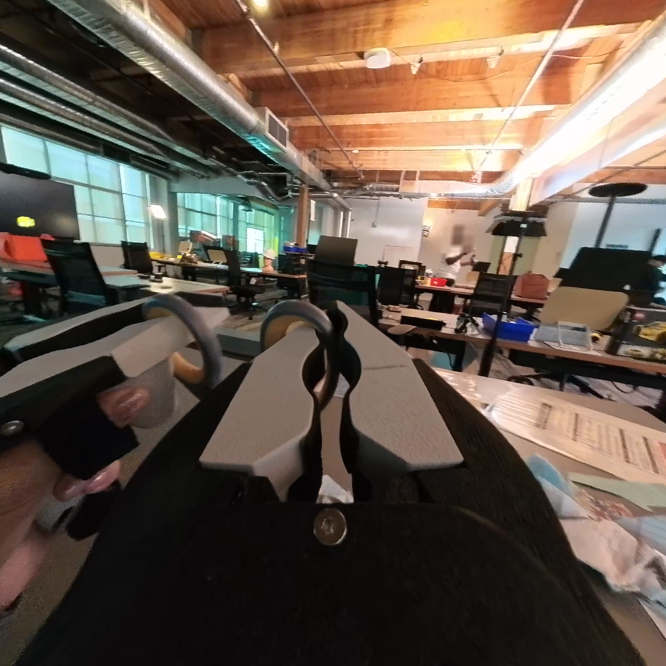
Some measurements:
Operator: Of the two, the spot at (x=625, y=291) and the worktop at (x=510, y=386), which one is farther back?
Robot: The spot at (x=625, y=291), by depth.
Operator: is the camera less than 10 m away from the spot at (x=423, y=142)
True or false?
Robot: True.
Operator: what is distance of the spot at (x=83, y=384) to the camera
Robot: Close to 11.4 cm.
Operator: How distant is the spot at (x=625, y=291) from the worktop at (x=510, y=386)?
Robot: Around 146.2 cm, point to point.
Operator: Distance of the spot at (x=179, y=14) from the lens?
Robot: Close to 311.0 cm.
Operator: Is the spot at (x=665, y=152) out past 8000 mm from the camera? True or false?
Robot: False.
